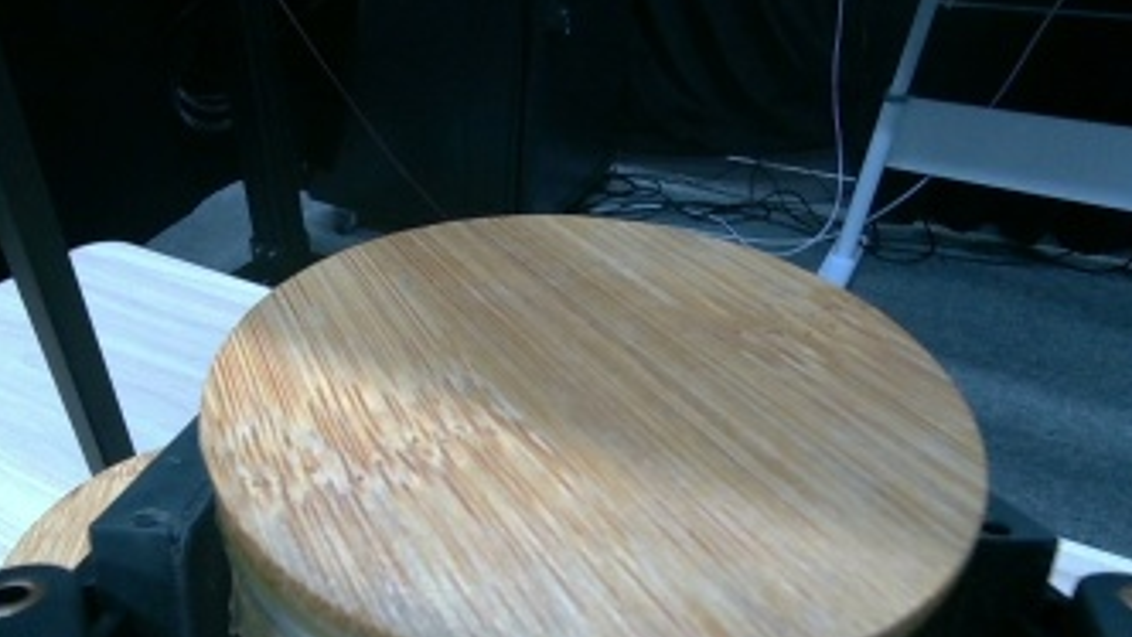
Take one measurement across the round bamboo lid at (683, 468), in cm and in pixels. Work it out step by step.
Actual span: about 6.8 cm
Edge pixels: (209, 468), (983, 468)
Apparent span = 983 - 209 = 774 px
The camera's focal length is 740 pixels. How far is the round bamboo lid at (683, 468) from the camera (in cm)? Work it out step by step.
Depth = focal length * actual span / apparent span = 740 * 6.8 / 774 = 6.5 cm
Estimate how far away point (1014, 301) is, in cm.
163.5
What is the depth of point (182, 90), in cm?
140.1
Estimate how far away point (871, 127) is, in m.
1.68
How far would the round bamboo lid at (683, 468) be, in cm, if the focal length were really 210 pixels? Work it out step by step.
Depth = focal length * actual span / apparent span = 210 * 6.8 / 774 = 1.8 cm
